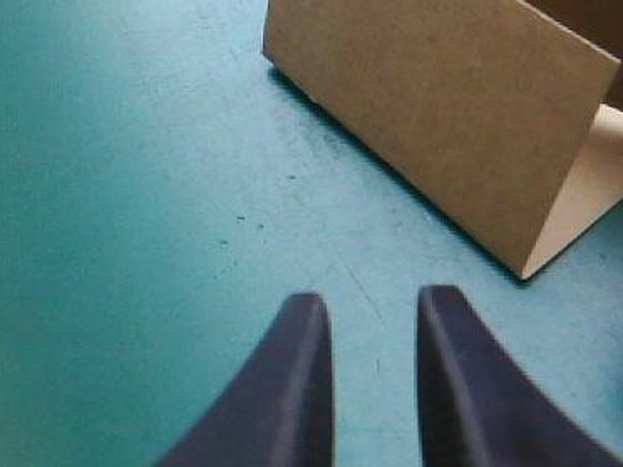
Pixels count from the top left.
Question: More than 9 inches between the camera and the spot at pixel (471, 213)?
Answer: Yes

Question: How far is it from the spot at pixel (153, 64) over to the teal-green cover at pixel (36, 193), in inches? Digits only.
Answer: 3.6

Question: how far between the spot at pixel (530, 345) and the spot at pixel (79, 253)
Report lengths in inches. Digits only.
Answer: 7.7

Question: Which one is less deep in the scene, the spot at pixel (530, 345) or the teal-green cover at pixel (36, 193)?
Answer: spot at pixel (530, 345)

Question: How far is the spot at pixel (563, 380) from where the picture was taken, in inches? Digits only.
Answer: 12.1

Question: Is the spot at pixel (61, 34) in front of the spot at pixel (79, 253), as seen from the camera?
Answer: No

